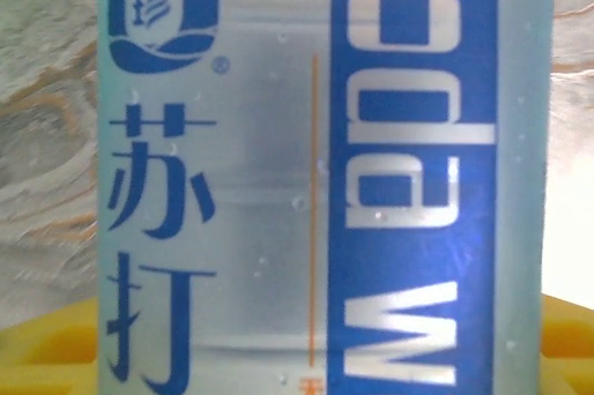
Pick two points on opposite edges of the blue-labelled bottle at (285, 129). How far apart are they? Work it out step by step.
Actual span ~ 5.5 cm
Opposite edges: (98, 129), (546, 129)
Span in pixels = 546 - 98 = 448 px
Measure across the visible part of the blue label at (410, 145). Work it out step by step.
Actual span ~ 1.9 cm
Opposite edges: (330, 145), (495, 147)
Span in pixels = sqrt((495 - 330)**2 + (147 - 145)**2) = 165 px
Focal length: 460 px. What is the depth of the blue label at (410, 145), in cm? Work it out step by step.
Depth = focal length * actual span / span in pixels = 460 * 1.9 / 165 = 5.3 cm
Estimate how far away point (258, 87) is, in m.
0.050
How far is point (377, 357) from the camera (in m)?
0.048
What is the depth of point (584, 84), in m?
0.137
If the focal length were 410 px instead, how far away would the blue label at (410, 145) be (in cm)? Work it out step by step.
Depth = focal length * actual span / span in pixels = 410 * 1.9 / 165 = 4.7 cm
